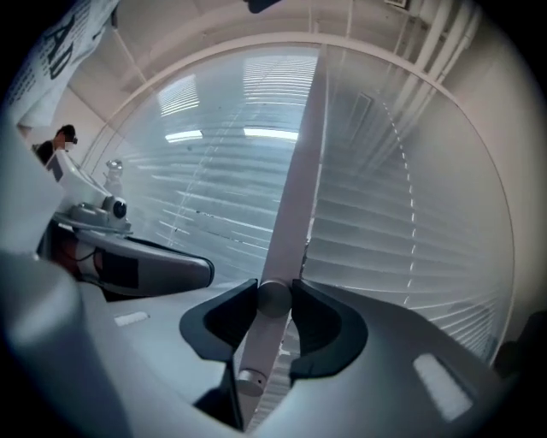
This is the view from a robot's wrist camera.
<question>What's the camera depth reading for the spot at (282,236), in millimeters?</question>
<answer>107</answer>
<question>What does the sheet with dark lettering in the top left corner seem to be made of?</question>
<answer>It seems to be made of fabric or thin plastic.</answer>
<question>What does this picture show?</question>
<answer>A wide-angle view from a robot's wrist shows its gripper in front of a long grey bar and a large area of pale horizontal slats.</answer>
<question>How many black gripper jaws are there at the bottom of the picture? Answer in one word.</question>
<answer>Two</answer>
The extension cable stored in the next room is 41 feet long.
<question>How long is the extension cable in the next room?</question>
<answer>The extension cable is 41 feet long.</answer>
